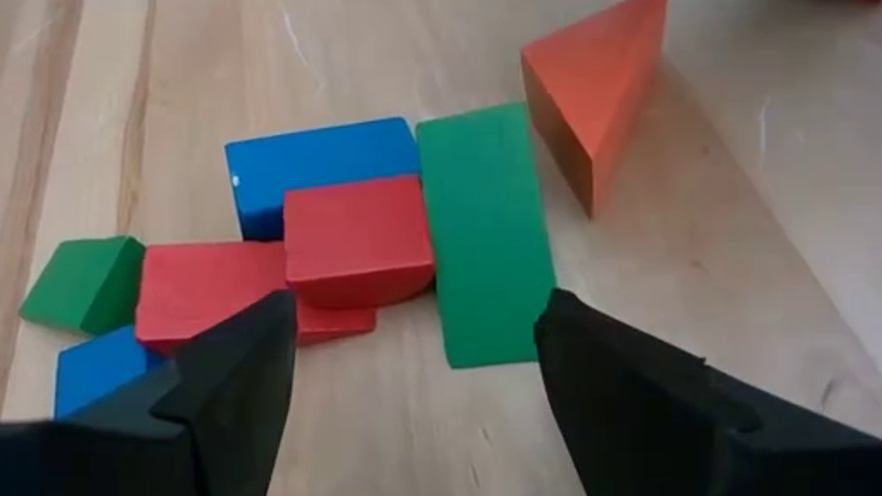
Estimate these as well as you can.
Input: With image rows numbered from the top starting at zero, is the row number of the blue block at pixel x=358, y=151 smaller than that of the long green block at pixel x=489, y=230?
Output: yes
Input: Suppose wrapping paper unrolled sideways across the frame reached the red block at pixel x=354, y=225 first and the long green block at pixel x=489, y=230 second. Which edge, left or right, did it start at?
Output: left
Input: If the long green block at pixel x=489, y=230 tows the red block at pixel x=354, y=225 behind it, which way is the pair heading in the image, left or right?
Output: right
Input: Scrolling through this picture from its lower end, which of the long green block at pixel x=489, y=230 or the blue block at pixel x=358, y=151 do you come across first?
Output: the long green block
